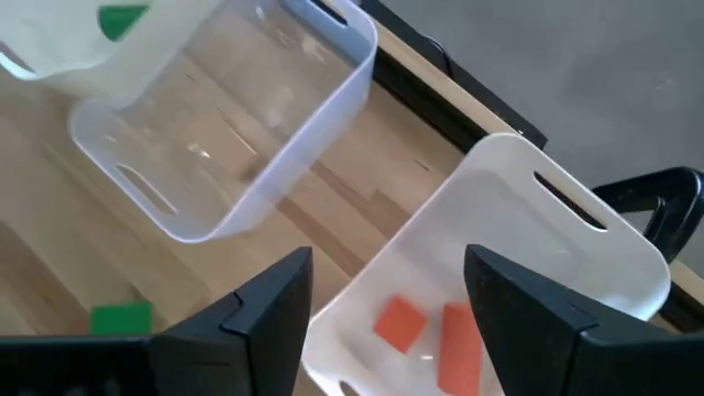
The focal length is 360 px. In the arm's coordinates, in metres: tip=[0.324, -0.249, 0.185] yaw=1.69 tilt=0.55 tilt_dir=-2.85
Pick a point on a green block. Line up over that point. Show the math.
Green block: at (116, 319)
Where the gripper would land: (393, 262)
Gap right in the image ≈ -0.217 m
Gap up in the image ≈ -0.047 m
Image right, in the arm's axes = (cos(yaw), sin(yaw)) = (cos(1.69), sin(1.69)) = (-0.119, 0.993)
Image up, in the arm's axes = (-sin(yaw), cos(yaw)) = (-0.993, -0.119)
Move = gap right × image right + gap up × image up = -0.217 × (-0.119, 0.993) + (-0.047) × (-0.993, -0.119) = (0.072, -0.210) m
New position = tip + move = (0.324, -0.249) + (0.072, -0.210) = (0.396, -0.459) m
Distance to move = √(0.072² + (-0.210)²) = 0.222 m
Already lined up (within 0.02 m)? 0.222 ≥ 0.02, so no
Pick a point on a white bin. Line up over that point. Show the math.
White bin: at (492, 209)
Where the gripper would land: (393, 262)
Gap right in the image ≈ 0.081 m
Gap up in the image ≈ 0.043 m
Image right, in the arm's axes = (cos(yaw), sin(yaw)) = (cos(1.69), sin(1.69)) = (-0.119, 0.993)
Image up, in the arm's axes = (-sin(yaw), cos(yaw)) = (-0.993, -0.119)
Move = gap right × image right + gap up × image up = 0.081 × (-0.119, 0.993) + 0.043 × (-0.993, -0.119) = (-0.052, 0.075) m
New position = tip + move = (0.324, -0.249) + (-0.052, 0.075) = (0.272, -0.174) m
Distance to move = √((-0.052)² + 0.075²) = 0.091 m
Already lined up (within 0.02 m)? 0.091 ≥ 0.02, so no
